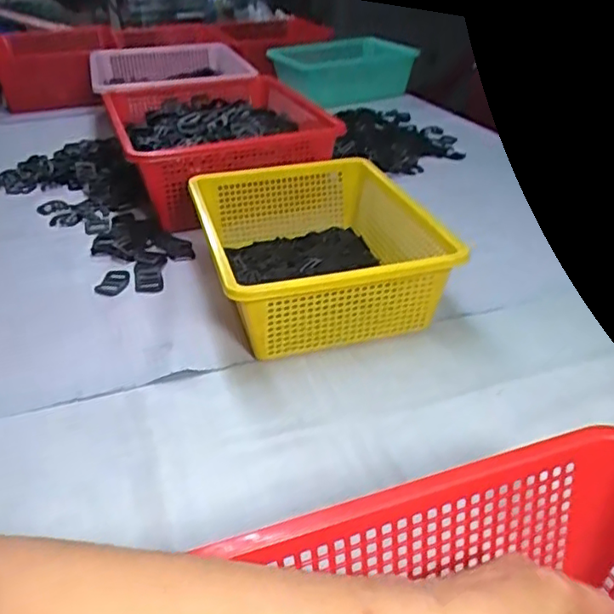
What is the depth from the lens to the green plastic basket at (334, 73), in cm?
144.9
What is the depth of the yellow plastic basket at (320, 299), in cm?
71.7
